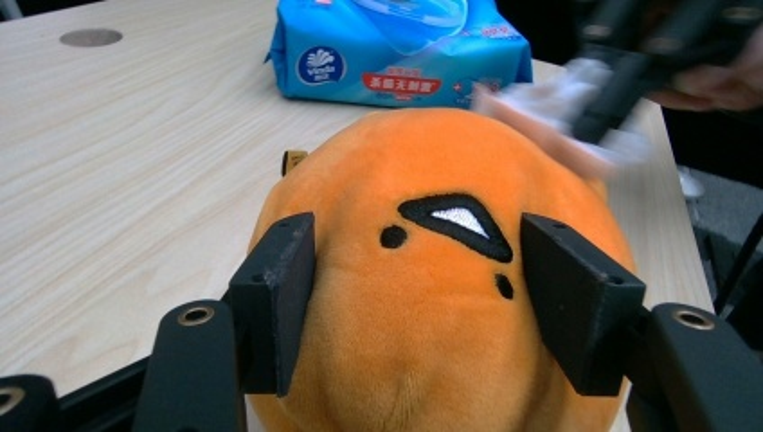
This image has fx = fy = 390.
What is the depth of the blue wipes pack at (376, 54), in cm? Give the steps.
Real span ≈ 19.6 cm
Edges: (269, 54), (529, 54)
Span in pixels = 529 - 269 = 260 px
Depth = focal length · real span / span in pixels = 390 · 19.6 / 260 = 29.4 cm
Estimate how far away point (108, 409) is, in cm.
5.8
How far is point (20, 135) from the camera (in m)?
0.24
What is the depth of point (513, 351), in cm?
7.7
